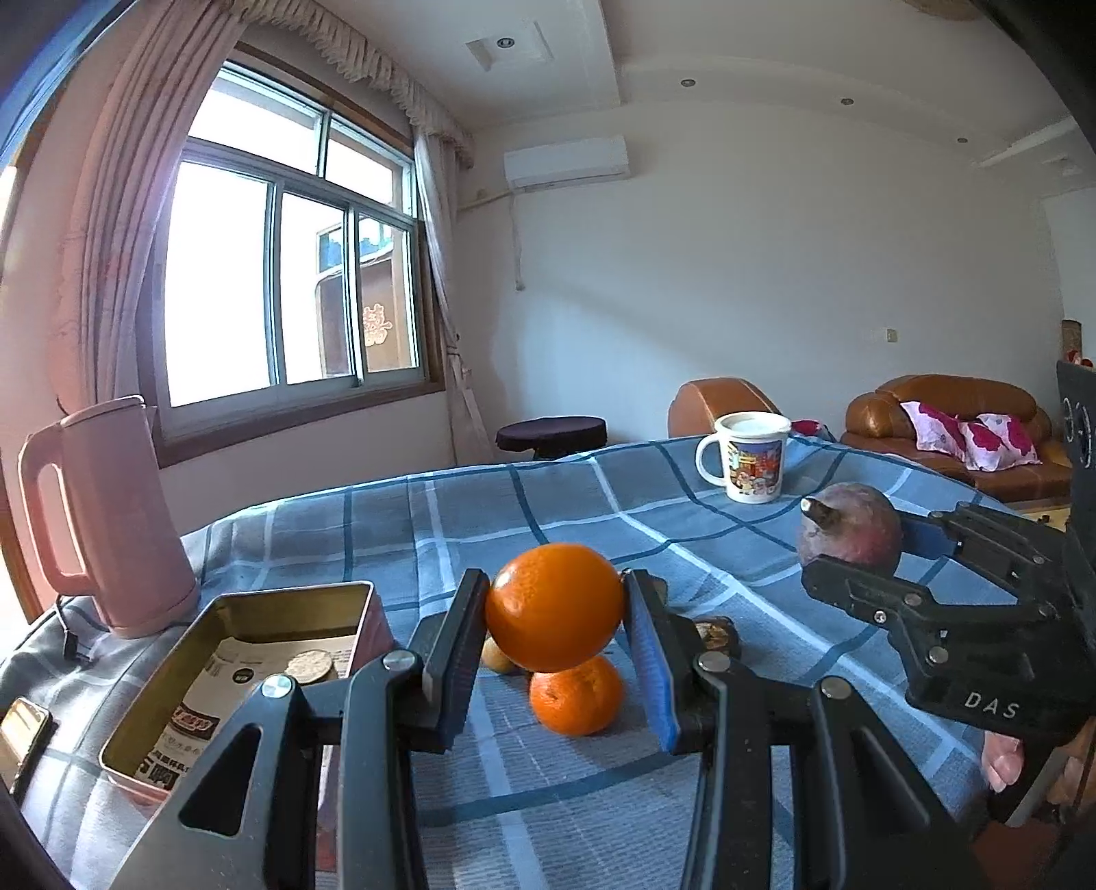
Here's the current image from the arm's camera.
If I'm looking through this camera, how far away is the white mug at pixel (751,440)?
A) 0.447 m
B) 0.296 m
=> A
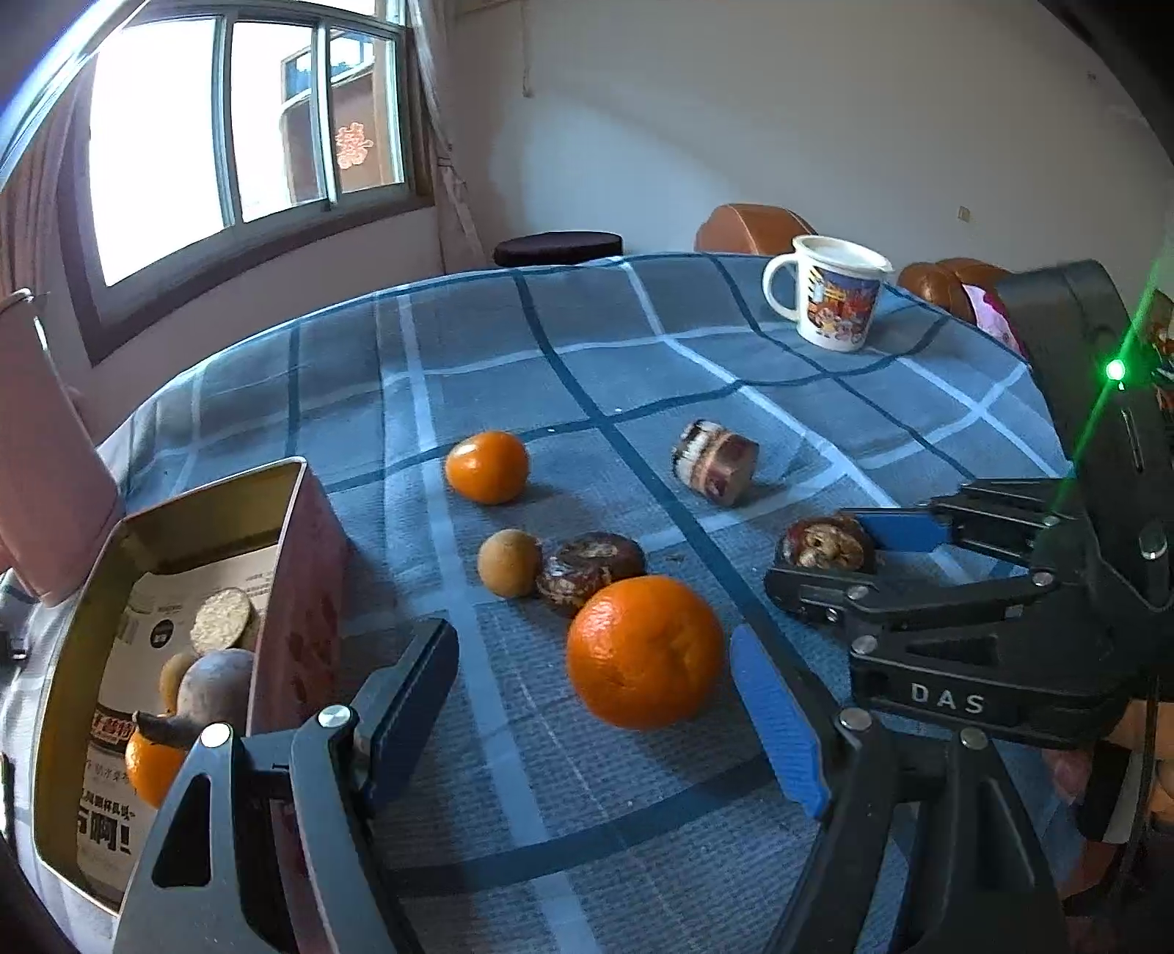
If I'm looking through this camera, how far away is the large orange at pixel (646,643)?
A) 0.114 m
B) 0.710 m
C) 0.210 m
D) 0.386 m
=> A
